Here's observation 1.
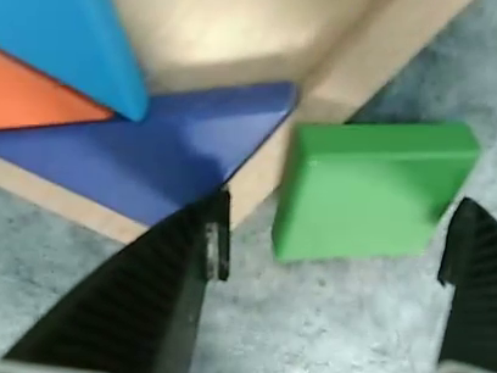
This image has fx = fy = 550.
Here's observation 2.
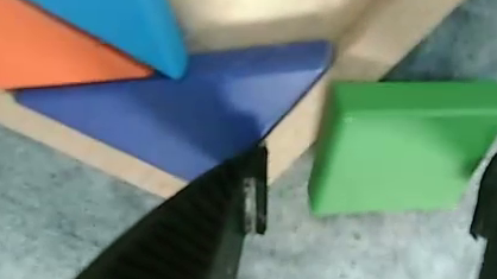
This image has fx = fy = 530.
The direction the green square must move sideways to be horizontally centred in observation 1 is left.
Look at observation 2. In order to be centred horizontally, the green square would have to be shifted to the left.
